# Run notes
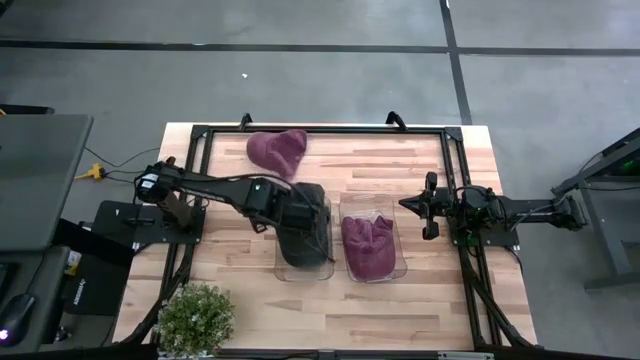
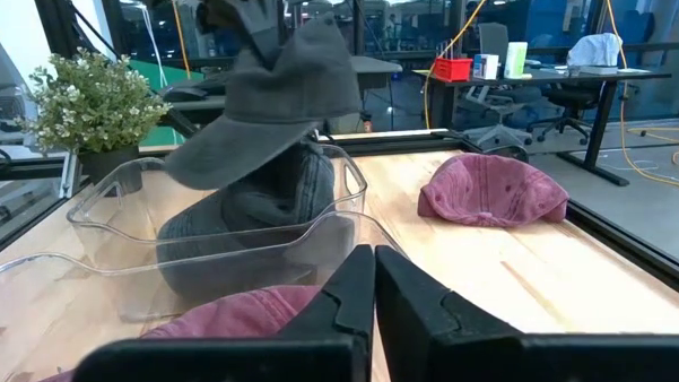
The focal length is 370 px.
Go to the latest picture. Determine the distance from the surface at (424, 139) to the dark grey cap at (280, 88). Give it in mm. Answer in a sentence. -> The distance separating the surface at (424, 139) and the dark grey cap at (280, 88) is roughly 571 mm.
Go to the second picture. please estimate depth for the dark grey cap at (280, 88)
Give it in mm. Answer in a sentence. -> In camera coordinates, the dark grey cap at (280, 88) has a depth of 308 mm.
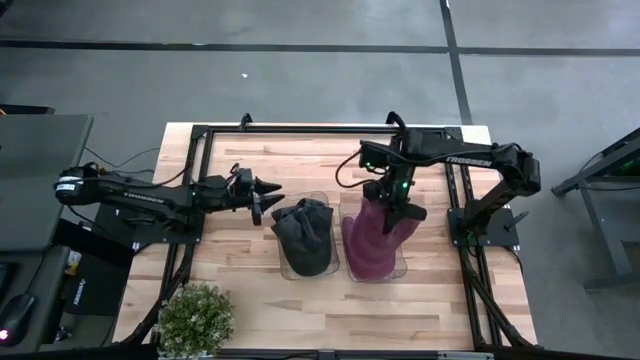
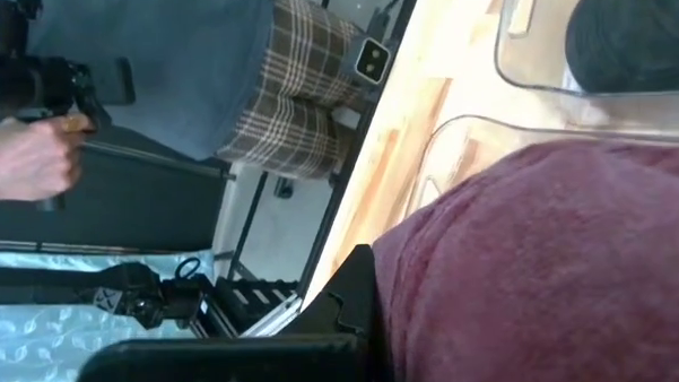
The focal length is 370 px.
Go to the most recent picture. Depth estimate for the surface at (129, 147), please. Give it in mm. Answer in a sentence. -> The camera sees the surface at (129, 147) at a depth of 1864 mm.
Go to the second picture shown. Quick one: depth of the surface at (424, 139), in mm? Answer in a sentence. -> Along the camera's viewing axis, the surface at (424, 139) is 825 mm out.
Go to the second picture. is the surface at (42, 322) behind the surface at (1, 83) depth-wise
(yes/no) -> No
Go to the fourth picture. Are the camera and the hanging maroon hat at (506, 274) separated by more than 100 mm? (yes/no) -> No
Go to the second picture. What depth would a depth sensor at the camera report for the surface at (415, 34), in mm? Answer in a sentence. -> The camera is separated from the surface at (415, 34) by 3427 mm.
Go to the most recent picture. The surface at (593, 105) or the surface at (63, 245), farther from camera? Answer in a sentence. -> Checking the surface at (593, 105) against the surface at (63, 245), the farther from the camera turns out to be the surface at (63, 245).
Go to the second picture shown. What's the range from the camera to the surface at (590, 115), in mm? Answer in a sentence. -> The surface at (590, 115) has a depth from the camera of 3464 mm.
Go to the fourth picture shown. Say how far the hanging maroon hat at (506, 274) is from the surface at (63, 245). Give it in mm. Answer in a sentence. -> The vector from the hanging maroon hat at (506, 274) to the surface at (63, 245) has a length of 2320 mm.
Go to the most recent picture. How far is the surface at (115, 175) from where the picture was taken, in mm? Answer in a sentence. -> The z-distance from the camera to the surface at (115, 175) is 1869 mm.
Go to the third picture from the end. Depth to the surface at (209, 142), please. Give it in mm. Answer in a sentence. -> The surface at (209, 142) appears at a camera distance of 315 mm.
